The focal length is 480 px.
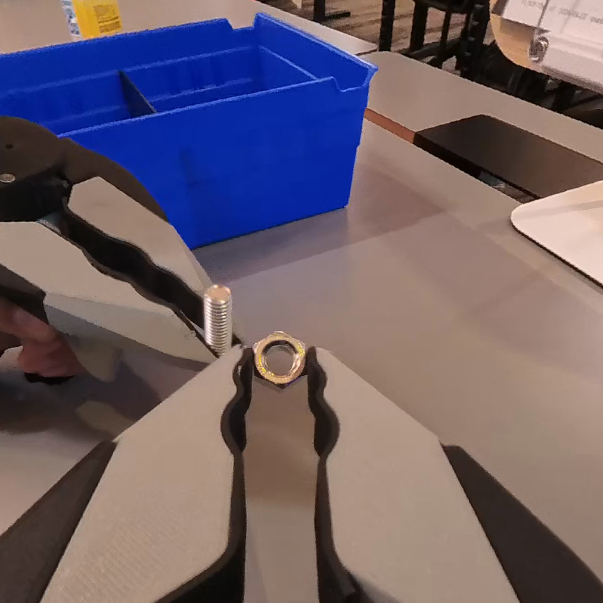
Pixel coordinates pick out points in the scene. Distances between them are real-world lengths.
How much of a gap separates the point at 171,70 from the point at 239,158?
19.9 cm

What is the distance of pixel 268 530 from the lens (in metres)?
0.202

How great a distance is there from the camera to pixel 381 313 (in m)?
0.323

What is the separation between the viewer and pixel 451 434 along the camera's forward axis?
0.801 feet

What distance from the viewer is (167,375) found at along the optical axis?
282 millimetres

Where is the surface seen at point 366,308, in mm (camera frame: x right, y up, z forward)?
(43, -8, 329)

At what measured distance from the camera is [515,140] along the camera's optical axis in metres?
0.535

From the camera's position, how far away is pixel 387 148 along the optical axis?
530 millimetres

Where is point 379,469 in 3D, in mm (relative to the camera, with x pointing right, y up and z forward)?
(14, -31, 85)

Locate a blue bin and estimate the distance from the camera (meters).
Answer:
[205, 134], 0.333 meters

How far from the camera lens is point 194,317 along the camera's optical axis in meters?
0.187

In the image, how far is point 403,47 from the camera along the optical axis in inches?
147.39
